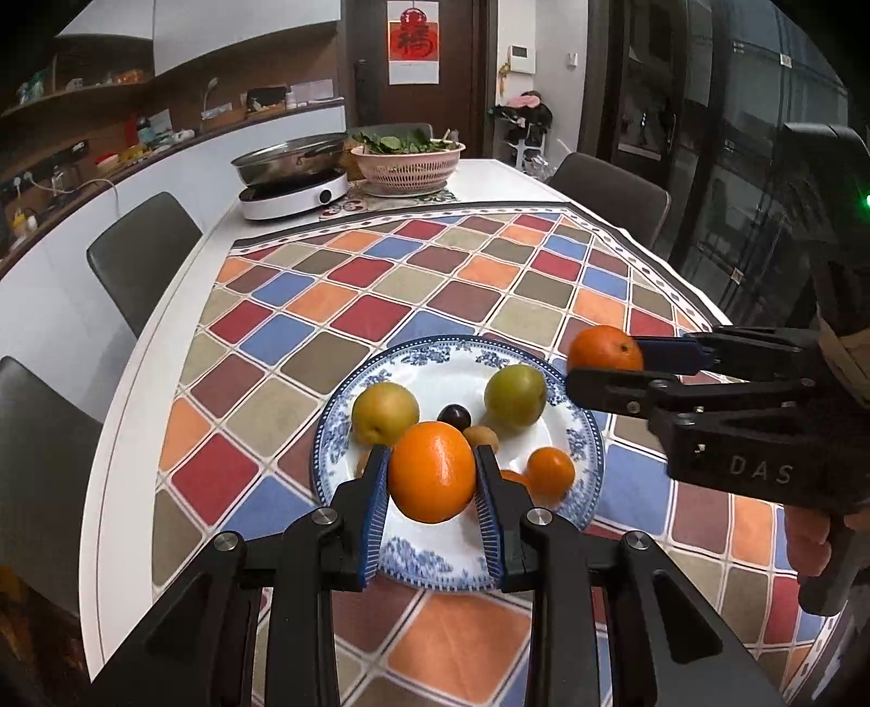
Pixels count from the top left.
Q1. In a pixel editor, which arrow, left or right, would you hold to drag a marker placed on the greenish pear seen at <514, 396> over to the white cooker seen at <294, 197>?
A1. left

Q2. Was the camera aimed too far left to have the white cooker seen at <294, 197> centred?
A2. no

